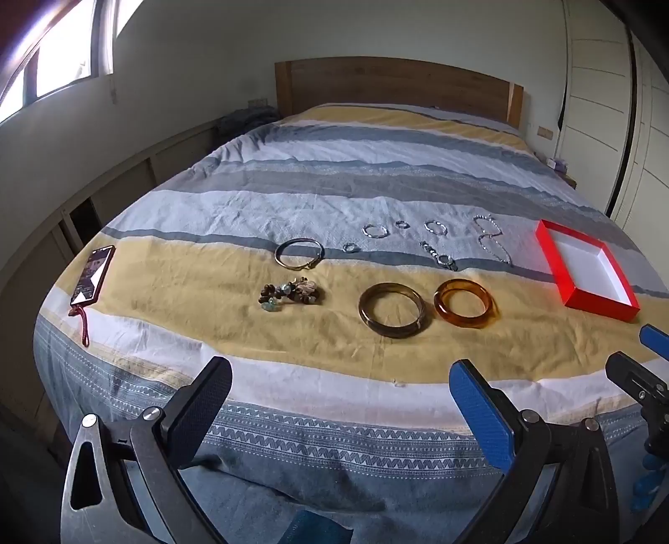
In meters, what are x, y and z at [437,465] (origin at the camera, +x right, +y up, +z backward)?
(0.072, -0.133, -0.147)

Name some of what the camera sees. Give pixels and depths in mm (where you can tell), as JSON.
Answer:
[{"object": "amber bangle", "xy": [464, 309]}, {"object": "thin metal bangle", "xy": [299, 253]}, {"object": "beaded bracelet", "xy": [290, 293]}, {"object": "watch", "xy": [439, 256], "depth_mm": 355}, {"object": "phone", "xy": [93, 274]}, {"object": "wooden headboard", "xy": [397, 85], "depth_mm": 1364}]

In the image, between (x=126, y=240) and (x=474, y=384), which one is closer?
(x=474, y=384)

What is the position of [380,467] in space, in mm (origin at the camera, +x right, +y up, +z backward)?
(29, -130, -150)

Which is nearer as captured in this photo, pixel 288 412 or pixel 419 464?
pixel 419 464

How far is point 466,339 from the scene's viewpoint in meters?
0.246

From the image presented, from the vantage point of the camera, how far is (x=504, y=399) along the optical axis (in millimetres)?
71

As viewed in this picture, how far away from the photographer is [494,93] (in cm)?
122.6

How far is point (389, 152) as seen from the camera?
76.6 centimetres

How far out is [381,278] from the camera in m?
0.325

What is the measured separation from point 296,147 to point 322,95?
106.3 cm

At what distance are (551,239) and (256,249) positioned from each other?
0.501 metres

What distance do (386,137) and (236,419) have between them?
1106 mm

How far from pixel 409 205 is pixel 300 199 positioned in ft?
0.704

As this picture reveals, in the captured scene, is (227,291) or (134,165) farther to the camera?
(134,165)

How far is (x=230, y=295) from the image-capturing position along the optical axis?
29.9 centimetres

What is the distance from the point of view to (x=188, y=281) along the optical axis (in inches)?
12.31

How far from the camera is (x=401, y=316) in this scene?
27.6cm
